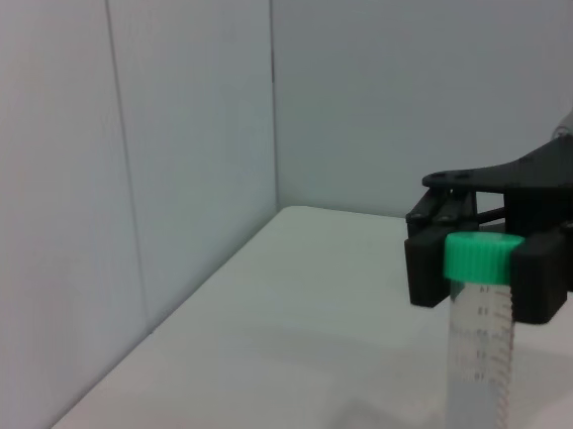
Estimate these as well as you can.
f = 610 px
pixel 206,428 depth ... 46 cm.
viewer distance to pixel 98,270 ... 49 cm.
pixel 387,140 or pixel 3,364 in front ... Pixel 3,364.
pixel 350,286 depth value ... 68 cm.
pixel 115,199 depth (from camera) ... 50 cm.
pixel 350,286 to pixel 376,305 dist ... 5 cm.
